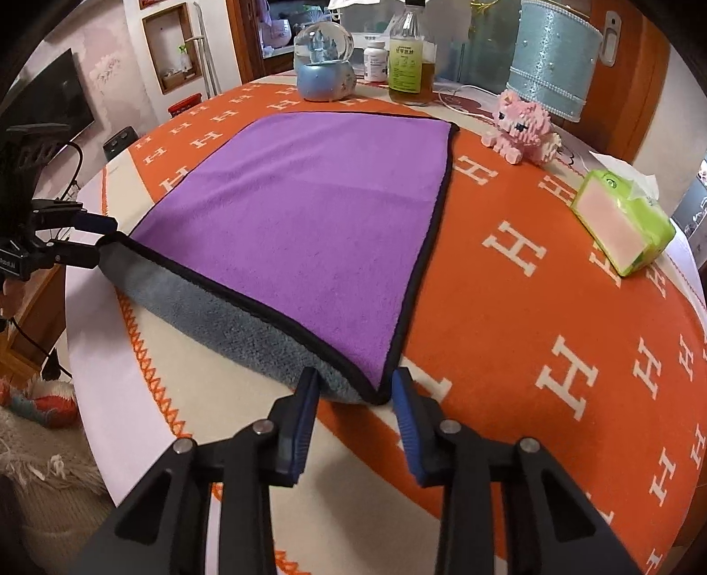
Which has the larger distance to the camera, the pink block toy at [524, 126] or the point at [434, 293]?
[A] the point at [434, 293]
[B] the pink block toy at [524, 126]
[B]

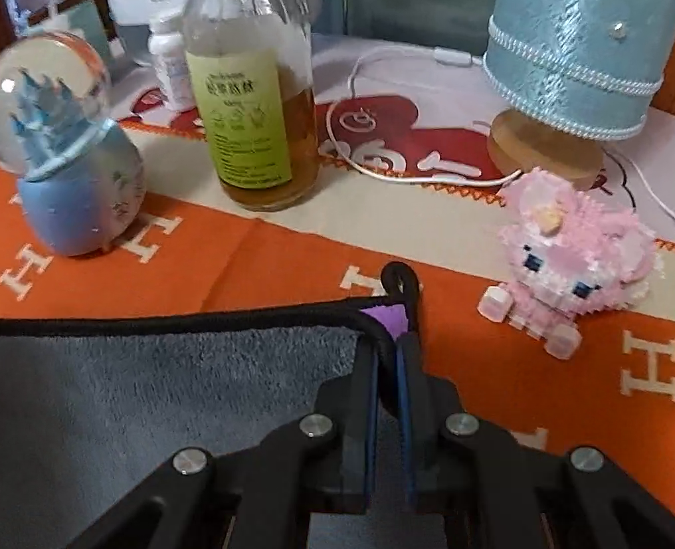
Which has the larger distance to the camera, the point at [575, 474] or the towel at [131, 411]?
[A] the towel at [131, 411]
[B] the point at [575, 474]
[A]

